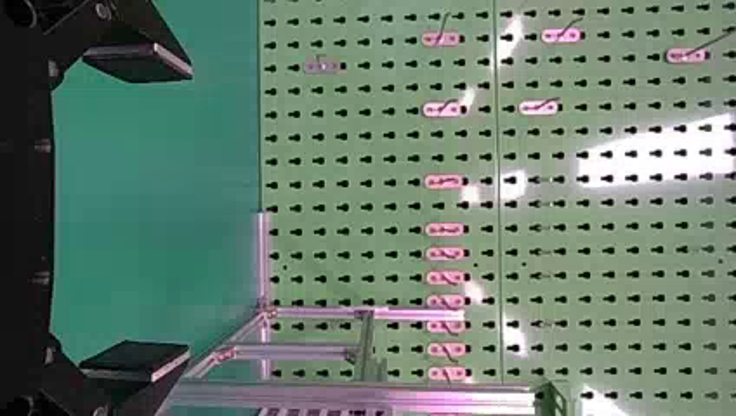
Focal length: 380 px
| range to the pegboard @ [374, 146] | 78.9 centimetres |
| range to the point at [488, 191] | 78.2 centimetres |
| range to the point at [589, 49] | 77.6 centimetres |
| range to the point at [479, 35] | 78.2 centimetres |
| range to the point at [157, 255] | 43.0 centimetres |
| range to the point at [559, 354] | 77.6 centimetres |
